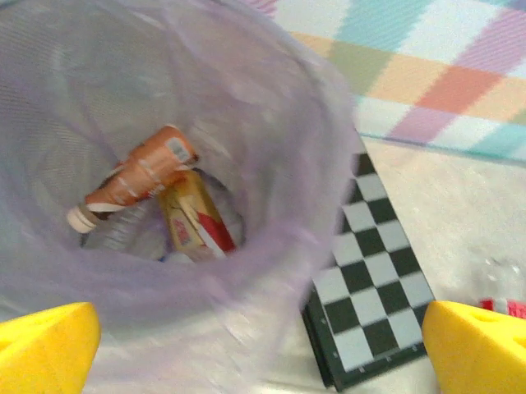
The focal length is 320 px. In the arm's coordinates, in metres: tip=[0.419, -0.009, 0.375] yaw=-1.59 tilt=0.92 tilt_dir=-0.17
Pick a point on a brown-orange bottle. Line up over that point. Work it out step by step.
Brown-orange bottle: pixel (140, 176)
Where the gripper would land: (231, 334)
Error right in the image ≈ -0.087 m
Error up in the image ≈ 0.172 m
Image right, in the arm's axes = (cos(yaw), sin(yaw)) = (cos(-1.59), sin(-1.59)) = (-0.019, -1.000)
Image up, in the arm's axes = (-sin(yaw), cos(yaw)) = (1.000, -0.019)
Move = error right × image right + error up × image up = -0.087 × (-0.019, -1.000) + 0.172 × (1.000, -0.019) = (0.174, 0.084) m
Target = tip + move = (0.419, -0.009) + (0.174, 0.084) = (0.593, 0.075) m
Length of the move = √(0.174² + 0.084²) = 0.193 m
Lined up to begin with (within 0.02 m)? 0.193 ≥ 0.02, so no
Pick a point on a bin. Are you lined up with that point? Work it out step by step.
Bin: pixel (329, 164)
Where the gripper would land: (231, 334)
Error right in the image ≈ 0.057 m
Error up in the image ≈ 0.097 m
Image right, in the arm's axes = (cos(yaw), sin(yaw)) = (cos(-1.59), sin(-1.59)) = (-0.019, -1.000)
Image up, in the arm's axes = (-sin(yaw), cos(yaw)) = (1.000, -0.019)
Move = error right × image right + error up × image up = 0.057 × (-0.019, -1.000) + 0.097 × (1.000, -0.019) = (0.096, -0.059) m
Target = tip + move = (0.419, -0.009) + (0.096, -0.059) = (0.515, -0.068) m
Length of the move = √(0.096² + (-0.059)²) = 0.113 m
Lined up (within 0.02 m)? 0.113 ≥ 0.02, so no
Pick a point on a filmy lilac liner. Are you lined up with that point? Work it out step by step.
Filmy lilac liner: pixel (49, 123)
Where the gripper would land: (231, 334)
Error right in the image ≈ -0.158 m
Error up in the image ≈ 0.180 m
Image right, in the arm's axes = (cos(yaw), sin(yaw)) = (cos(-1.59), sin(-1.59)) = (-0.019, -1.000)
Image up, in the arm's axes = (-sin(yaw), cos(yaw)) = (1.000, -0.019)
Move = error right × image right + error up × image up = -0.158 × (-0.019, -1.000) + 0.180 × (1.000, -0.019) = (0.183, 0.155) m
Target = tip + move = (0.419, -0.009) + (0.183, 0.155) = (0.602, 0.146) m
Length of the move = √(0.183² + 0.155²) = 0.240 m
Lined up (within 0.02 m)? 0.240 ≥ 0.02, so no
